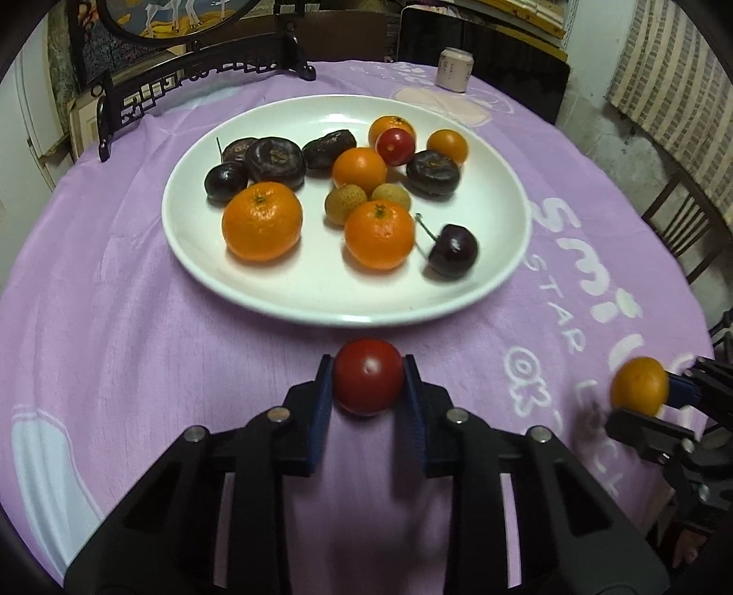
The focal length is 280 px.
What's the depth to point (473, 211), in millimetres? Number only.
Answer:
193
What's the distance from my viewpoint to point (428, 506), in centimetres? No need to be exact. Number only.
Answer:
9
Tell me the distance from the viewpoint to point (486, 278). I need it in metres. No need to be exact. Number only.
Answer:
0.13
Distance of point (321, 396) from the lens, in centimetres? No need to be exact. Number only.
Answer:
9
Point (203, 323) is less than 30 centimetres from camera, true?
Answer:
yes
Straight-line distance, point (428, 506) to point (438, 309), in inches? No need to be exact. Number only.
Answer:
4
